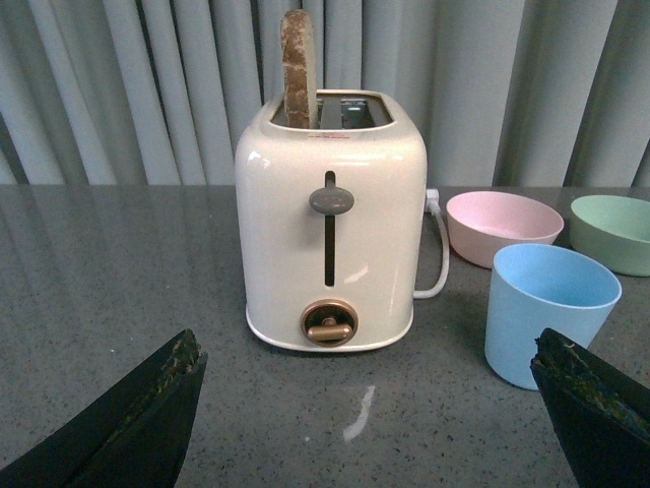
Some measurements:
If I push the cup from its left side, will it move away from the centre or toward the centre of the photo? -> Away from the centre.
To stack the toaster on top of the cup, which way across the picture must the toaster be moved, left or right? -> Right.
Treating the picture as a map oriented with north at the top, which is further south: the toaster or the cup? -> The cup.
